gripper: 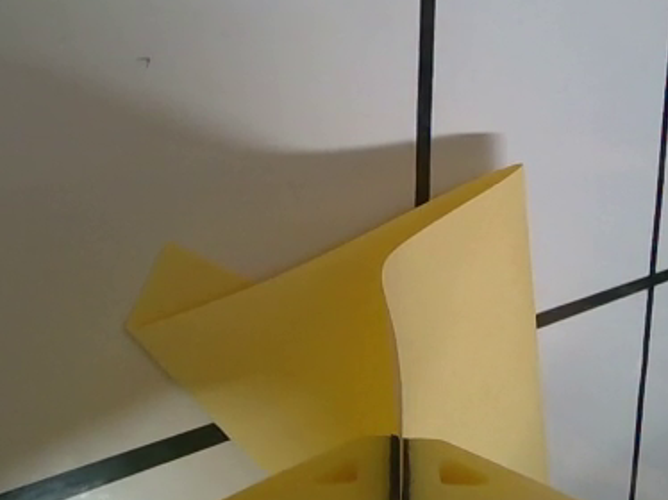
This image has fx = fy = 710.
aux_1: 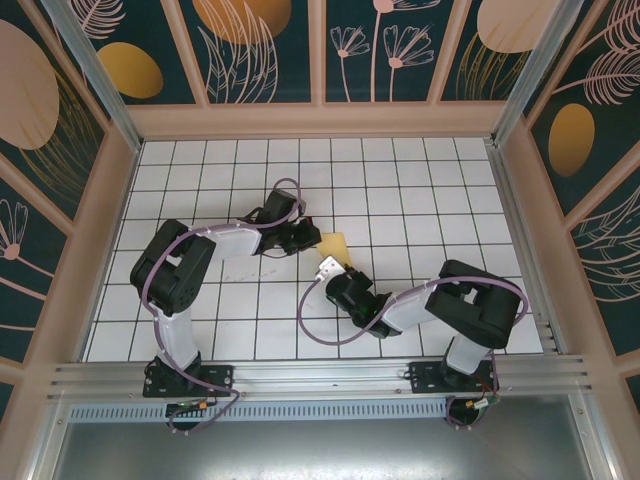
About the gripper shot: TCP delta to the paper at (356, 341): 0.01 m left, 0.00 m up and 0.03 m forward.
